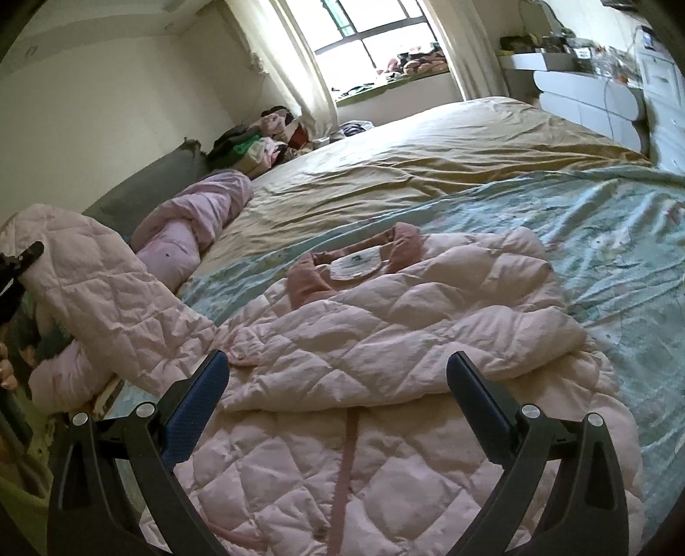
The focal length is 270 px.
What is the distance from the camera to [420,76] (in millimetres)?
2014

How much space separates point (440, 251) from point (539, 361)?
0.226m

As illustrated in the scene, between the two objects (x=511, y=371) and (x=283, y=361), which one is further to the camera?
(x=283, y=361)

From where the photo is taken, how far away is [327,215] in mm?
726

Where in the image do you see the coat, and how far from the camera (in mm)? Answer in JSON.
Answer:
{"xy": [384, 342], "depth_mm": 276}

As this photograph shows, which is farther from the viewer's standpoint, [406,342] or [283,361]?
[283,361]

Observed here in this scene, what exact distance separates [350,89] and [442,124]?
2.017 metres

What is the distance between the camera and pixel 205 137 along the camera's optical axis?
217.9 cm

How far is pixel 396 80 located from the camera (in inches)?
83.22

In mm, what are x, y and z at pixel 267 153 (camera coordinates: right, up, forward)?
(-575, 960, 1866)

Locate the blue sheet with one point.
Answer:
(604, 236)

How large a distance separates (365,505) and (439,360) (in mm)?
150

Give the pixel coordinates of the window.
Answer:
(371, 22)

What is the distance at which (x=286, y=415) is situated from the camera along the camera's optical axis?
280mm

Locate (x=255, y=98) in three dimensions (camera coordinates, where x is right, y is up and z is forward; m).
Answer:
(-0.932, 1.954, 2.333)

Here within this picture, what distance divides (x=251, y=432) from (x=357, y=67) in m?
3.455

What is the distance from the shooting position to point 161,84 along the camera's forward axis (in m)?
1.665

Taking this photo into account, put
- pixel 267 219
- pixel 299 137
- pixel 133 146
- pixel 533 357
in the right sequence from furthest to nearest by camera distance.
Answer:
pixel 299 137, pixel 133 146, pixel 267 219, pixel 533 357

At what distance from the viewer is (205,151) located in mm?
2016

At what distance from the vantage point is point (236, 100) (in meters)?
2.376
